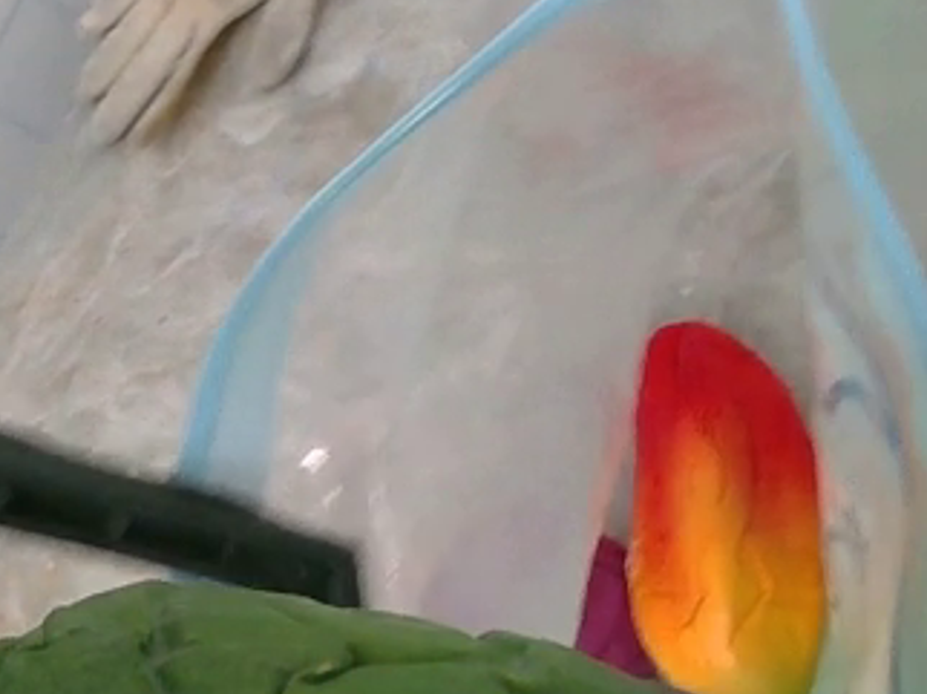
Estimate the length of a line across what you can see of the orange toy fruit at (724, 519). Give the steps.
Actual size ≈ 4.6 cm
Edge pixels: (634, 519), (819, 519)
Apparent size = 819 − 634 = 185 px
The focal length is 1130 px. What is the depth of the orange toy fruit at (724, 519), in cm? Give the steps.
Depth = focal length × actual size ÷ apparent size = 1130 × 4.6 ÷ 185 = 28.1 cm
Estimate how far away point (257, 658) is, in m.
0.079
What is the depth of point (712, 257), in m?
0.365
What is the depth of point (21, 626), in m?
0.528
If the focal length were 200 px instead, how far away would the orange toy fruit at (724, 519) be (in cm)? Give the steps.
Depth = focal length × actual size ÷ apparent size = 200 × 4.6 ÷ 185 = 5.0 cm
